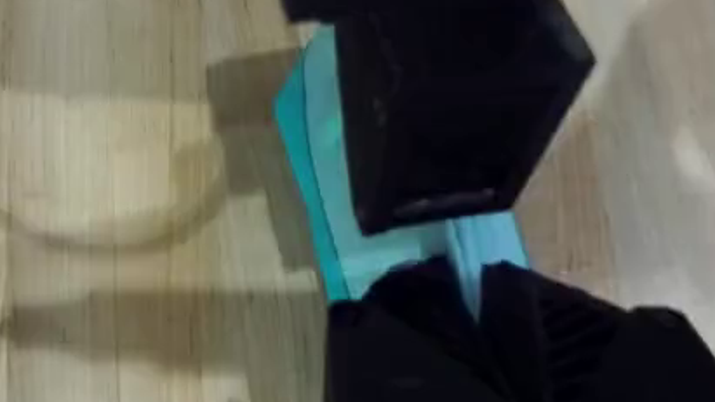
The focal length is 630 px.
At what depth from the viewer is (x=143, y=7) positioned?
303 millimetres

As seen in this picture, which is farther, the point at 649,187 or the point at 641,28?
the point at 641,28

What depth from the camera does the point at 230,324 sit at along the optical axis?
0.890ft

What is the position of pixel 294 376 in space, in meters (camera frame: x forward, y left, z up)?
(0.270, 0.027, -0.076)

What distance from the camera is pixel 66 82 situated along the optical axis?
0.948 feet

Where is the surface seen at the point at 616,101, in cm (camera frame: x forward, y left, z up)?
(32.5, -12.8, 4.9)

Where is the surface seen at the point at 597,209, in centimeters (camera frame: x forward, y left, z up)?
(30.9, -11.3, -0.4)

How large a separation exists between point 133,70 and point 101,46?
0.019 m

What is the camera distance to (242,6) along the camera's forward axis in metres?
0.311

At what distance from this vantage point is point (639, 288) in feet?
0.990

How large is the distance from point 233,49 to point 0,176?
12.1 centimetres

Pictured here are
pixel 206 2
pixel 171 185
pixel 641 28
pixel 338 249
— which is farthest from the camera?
pixel 641 28

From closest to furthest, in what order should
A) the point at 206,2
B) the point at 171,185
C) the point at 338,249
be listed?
the point at 338,249 < the point at 171,185 < the point at 206,2

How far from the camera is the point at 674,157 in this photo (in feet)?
1.055

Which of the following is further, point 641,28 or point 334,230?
point 641,28

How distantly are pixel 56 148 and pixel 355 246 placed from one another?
0.147 meters

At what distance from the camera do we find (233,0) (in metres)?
0.311

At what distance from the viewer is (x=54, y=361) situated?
0.257 meters

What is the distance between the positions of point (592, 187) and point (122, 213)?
0.220 m

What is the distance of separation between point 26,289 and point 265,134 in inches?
4.93

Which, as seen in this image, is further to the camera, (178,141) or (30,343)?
(178,141)

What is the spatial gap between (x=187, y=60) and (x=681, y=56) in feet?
0.813

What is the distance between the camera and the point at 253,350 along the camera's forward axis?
0.270 m
